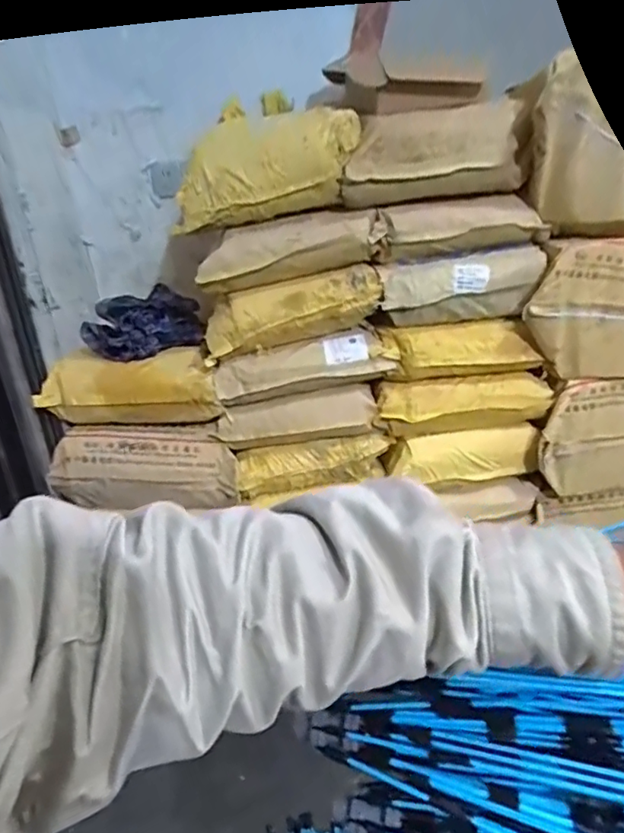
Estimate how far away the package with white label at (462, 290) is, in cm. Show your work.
Edge pixels: (382, 300), (542, 276)
Actual span ~ 36.9 cm
Span in pixels = sqrt((542 - 382)**2 + (300 - 276)**2) = 162 px
Focal length ~ 540 px
Depth = focal length * actual span / span in pixels = 540 * 36.9 / 162 = 123.0 cm
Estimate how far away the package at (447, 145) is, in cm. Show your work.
Edge pixels: (345, 168), (530, 148)
Actual span ~ 38.9 cm
Span in pixels = sqrt((530 - 345)**2 + (168 - 148)**2) = 186 px
Depth = focal length * actual span / span in pixels = 540 * 38.9 / 186 = 112.9 cm
